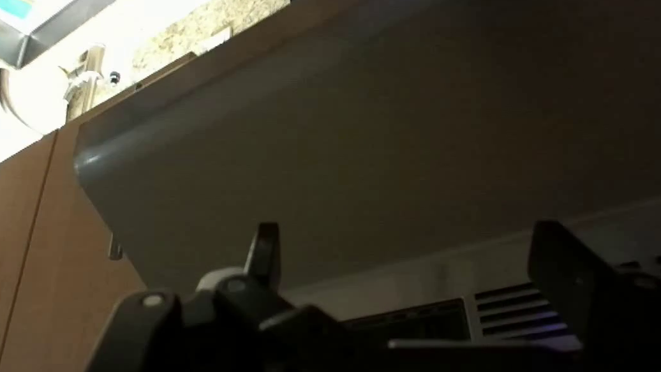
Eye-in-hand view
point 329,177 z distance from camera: 25.4 centimeters
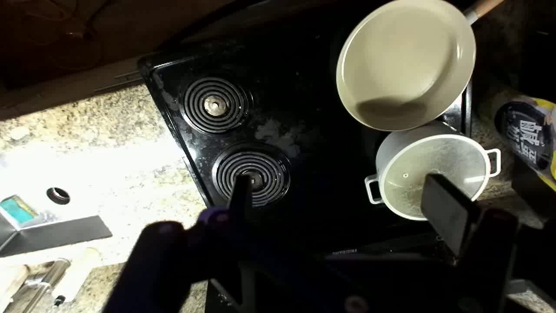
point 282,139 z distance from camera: 85.4 centimeters
